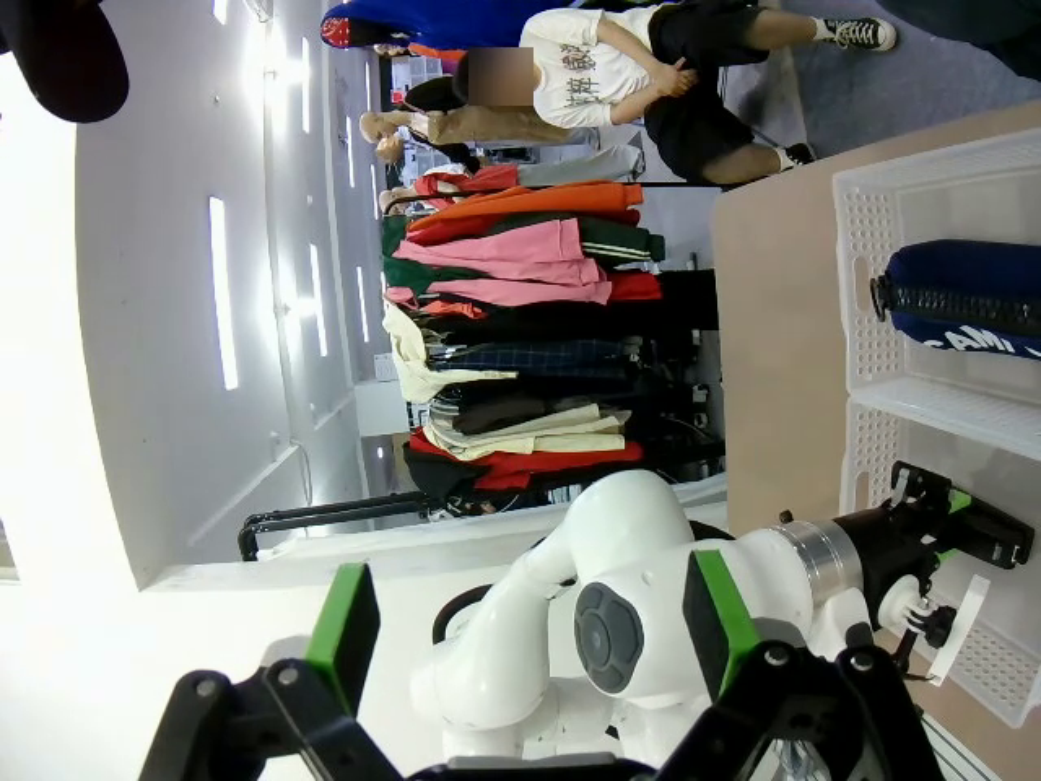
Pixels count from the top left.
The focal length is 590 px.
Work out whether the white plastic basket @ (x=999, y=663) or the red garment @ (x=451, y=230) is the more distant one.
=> The red garment.
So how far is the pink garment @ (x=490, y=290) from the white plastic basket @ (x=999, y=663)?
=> About 162 cm.
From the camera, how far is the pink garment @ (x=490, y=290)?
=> About 178 cm.
